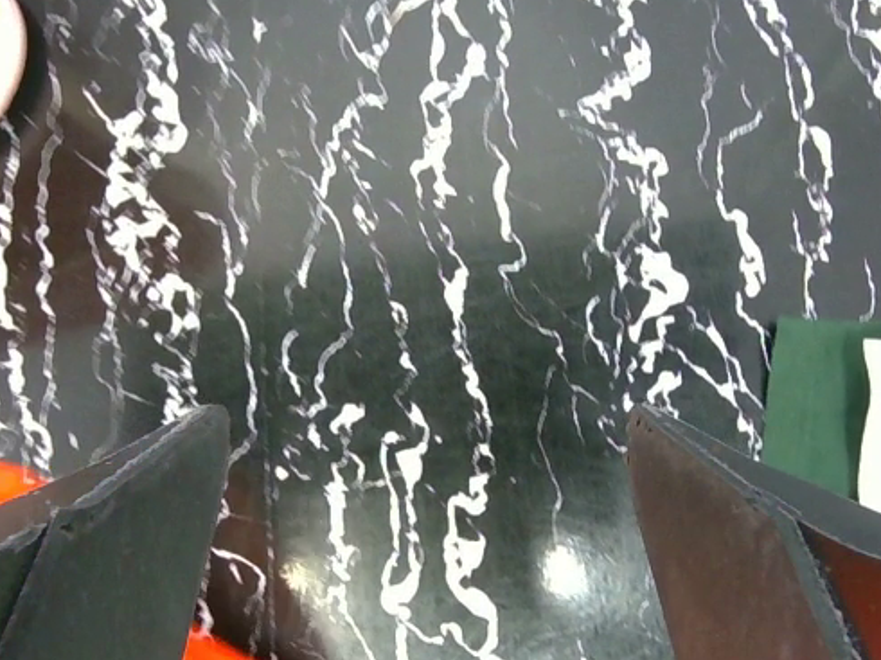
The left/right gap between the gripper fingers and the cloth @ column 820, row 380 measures 21.9 cm right.
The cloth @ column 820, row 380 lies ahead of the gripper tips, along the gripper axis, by 14.7 cm.
